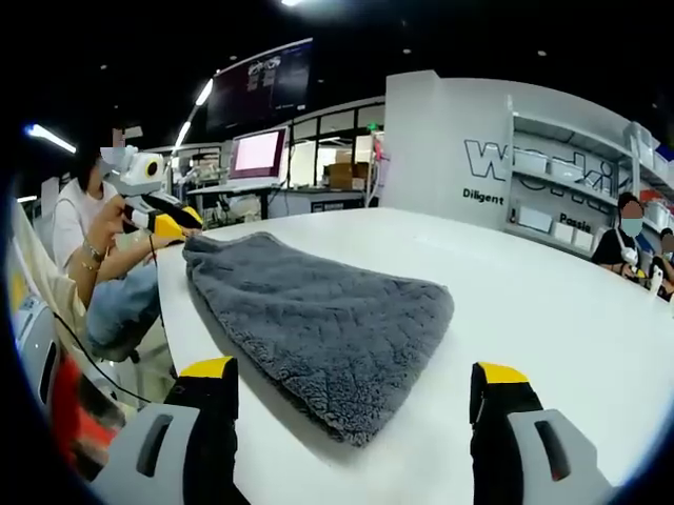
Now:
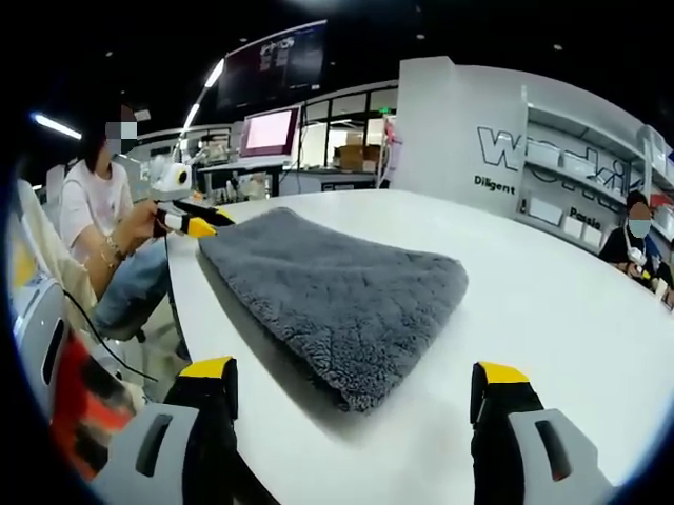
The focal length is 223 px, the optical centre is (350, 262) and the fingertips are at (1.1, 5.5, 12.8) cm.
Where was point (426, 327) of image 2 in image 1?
[417, 364]
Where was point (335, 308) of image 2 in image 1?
[328, 347]
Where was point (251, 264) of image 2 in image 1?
[239, 299]
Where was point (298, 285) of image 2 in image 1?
[289, 323]
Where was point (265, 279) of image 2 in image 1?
[256, 316]
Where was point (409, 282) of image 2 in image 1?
[397, 316]
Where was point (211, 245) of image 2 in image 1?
[199, 276]
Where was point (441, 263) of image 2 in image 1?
[429, 291]
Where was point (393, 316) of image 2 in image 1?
[385, 353]
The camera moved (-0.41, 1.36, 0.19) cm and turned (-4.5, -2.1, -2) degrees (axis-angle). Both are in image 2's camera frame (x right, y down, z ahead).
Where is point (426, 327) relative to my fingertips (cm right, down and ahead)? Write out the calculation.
In image 1: (417, 364)
Lens distortion: too large to triangulate
Estimated depth ≈ 13.1 cm
Right of the camera ≈ 4.8 cm
Down from the camera ≈ 4.1 cm
From the fingertips = (right, down, depth) − fingertips = (4.8, 4.1, 13.1) − (1.1, 5.5, 12.8) = (3.7, -1.4, 0.3) cm
Is that point where the fingertips would close? maybe
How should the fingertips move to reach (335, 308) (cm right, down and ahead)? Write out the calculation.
In image 1: (328, 347)
Lens distortion: too large to triangulate
Estimated depth ≈ 14.0 cm
Right of the camera = (x − centre x) × depth / focal length = (335 − 350) × 14.0 / 223 = -0.9 cm
Down from the camera = (y − centre y) × depth / focal length = (308 − 262) × 14.0 / 223 = 2.9 cm
From the fingertips = (right, down, depth) − fingertips = (-0.9, 2.9, 14.0) − (1.1, 5.5, 12.8) = (-2.0, -2.6, 1.2) cm
Is that point where the fingertips would close? no
